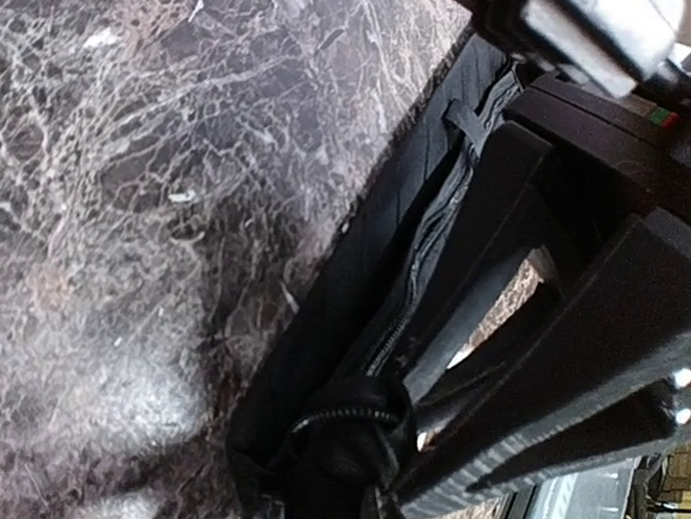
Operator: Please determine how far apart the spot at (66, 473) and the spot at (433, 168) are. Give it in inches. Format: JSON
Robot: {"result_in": 6.1}
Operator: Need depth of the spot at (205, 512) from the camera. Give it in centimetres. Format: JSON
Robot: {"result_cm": 9.9}
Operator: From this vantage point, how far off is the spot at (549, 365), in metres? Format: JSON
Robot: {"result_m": 0.073}
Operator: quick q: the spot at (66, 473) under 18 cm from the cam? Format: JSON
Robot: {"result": true}
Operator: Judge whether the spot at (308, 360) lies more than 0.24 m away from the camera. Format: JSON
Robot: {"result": false}
